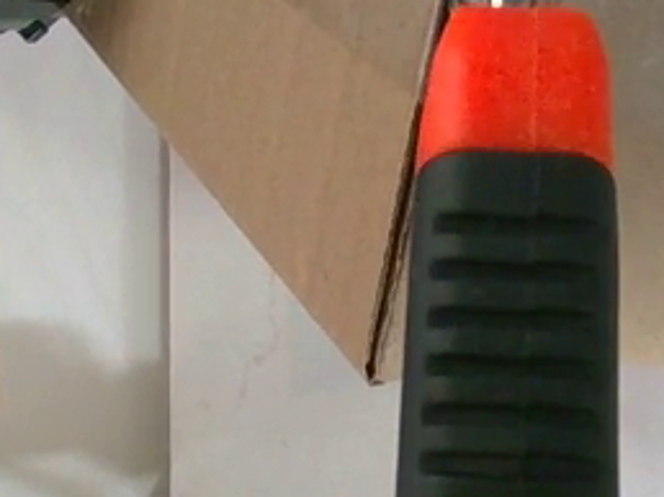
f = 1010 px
### What depth would a depth sensor at the camera report for the spot at pixel (304, 124)? Reply in plain English.
Looks like 6.2 inches.

### What depth would a depth sensor at the camera report for the spot at pixel (230, 302)? Reply in plain English.
Looks like 26.1 inches.

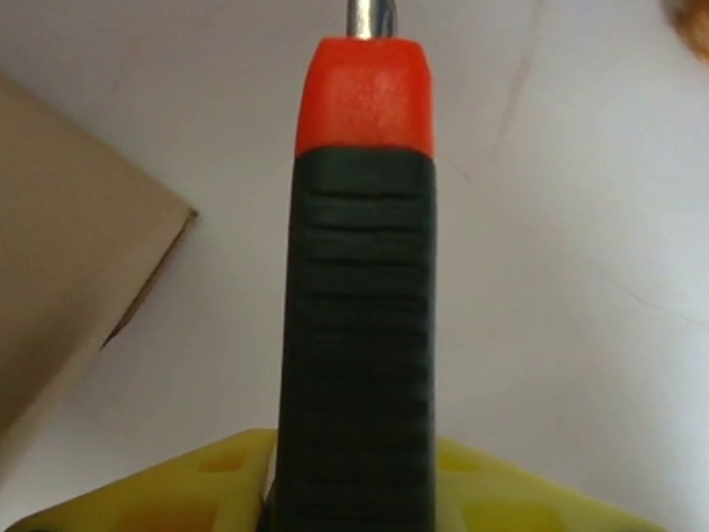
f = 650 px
### What depth would a depth sensor at the camera report for the spot at pixel (657, 202)? Reply in plain English.
Looks like 7.6 inches.

### What depth would a depth sensor at the camera report for the spot at pixel (107, 374)? Reply in plain English.
Looks like 7.0 inches.

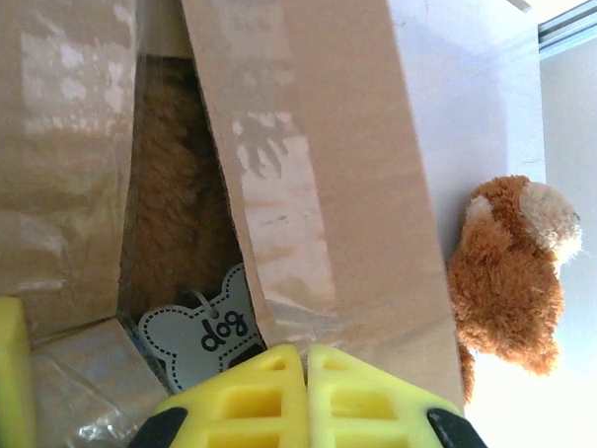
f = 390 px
### What depth would a depth sensor at the camera report for the spot at pixel (461, 222)? Reply in plain English.
Looks like 16.0 inches.

### What depth would a depth sensor at the camera report for the spot at pixel (356, 441)? Reply in plain English.
Looks like 2.3 inches.

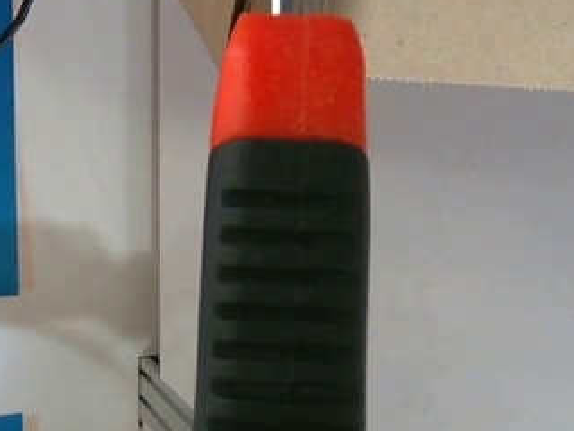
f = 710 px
### What depth would a depth sensor at the camera report for the spot at pixel (36, 90)? Reply in plain English.
Looks like 26.9 inches.

### What depth would a depth sensor at the camera report for the spot at pixel (85, 6)? Reply in plain English.
Looks like 27.5 inches.

